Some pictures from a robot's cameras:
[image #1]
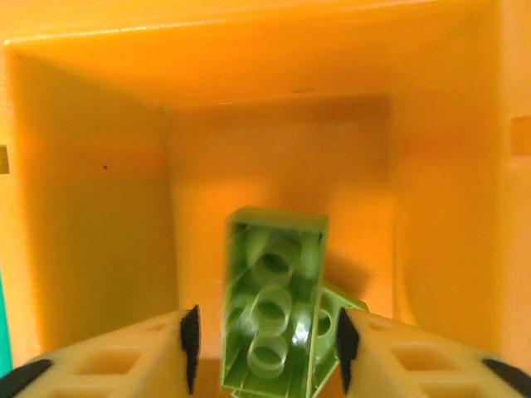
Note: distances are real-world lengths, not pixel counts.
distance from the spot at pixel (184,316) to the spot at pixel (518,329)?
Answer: about 7.9 cm
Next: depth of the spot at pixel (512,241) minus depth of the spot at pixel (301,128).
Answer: about -6.8 cm
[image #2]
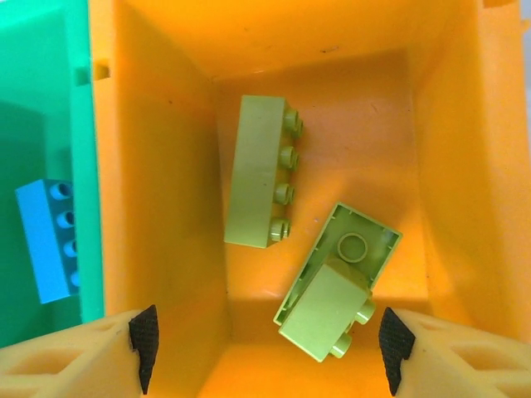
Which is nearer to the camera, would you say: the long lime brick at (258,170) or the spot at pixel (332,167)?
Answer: the long lime brick at (258,170)
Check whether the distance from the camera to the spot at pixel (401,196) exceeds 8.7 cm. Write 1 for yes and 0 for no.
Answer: 1
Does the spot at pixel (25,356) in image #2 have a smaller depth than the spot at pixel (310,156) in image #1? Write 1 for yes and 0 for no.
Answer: 1
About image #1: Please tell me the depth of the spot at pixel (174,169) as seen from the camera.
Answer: about 15.0 cm
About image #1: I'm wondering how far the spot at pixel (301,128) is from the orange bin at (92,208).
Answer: about 8.7 cm
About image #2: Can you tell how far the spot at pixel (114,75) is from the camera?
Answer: about 10.5 cm
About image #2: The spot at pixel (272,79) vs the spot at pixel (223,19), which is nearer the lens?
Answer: the spot at pixel (223,19)
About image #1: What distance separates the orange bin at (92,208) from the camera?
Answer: about 10.6 cm
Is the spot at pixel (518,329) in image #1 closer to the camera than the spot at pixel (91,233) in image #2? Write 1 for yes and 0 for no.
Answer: 1
